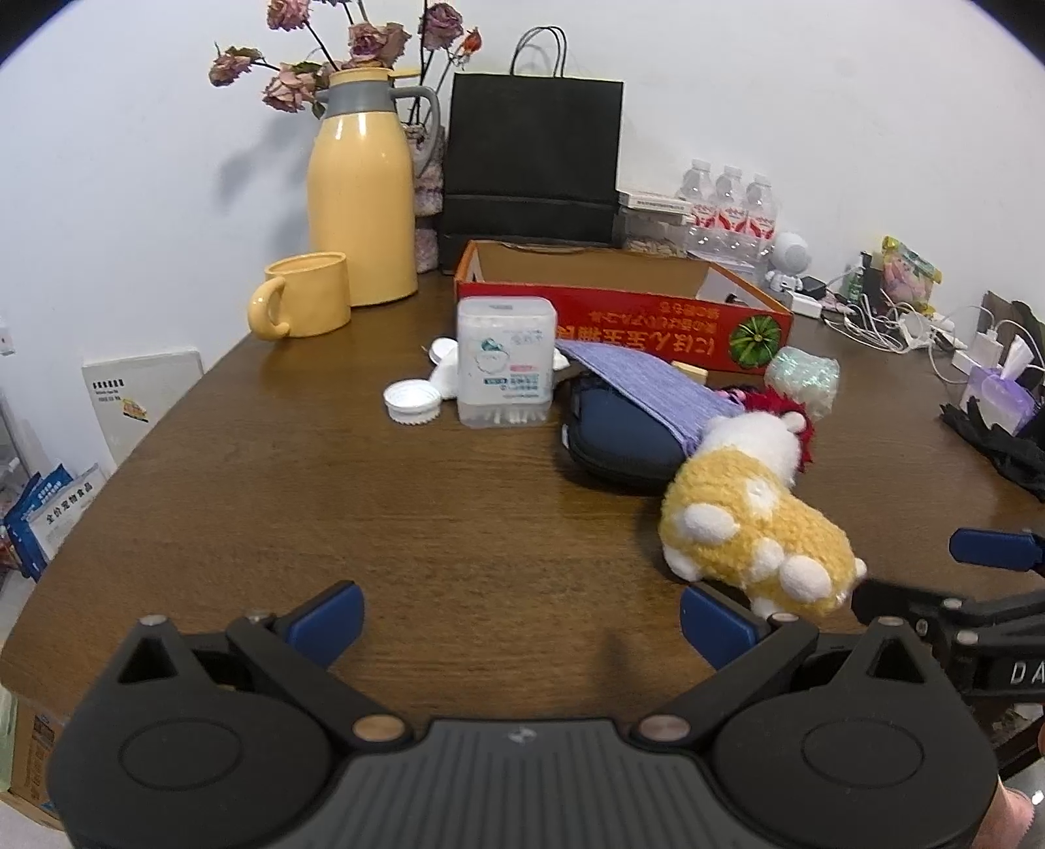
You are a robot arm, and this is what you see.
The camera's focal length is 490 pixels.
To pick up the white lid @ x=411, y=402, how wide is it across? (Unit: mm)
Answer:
About 39 mm across.
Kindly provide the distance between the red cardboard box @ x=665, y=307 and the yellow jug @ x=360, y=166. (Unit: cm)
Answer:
It's about 37.4 cm.
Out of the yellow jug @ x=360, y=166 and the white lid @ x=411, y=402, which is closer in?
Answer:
Should be the white lid.
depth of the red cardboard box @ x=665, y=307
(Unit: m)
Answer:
Looks like 0.400 m.
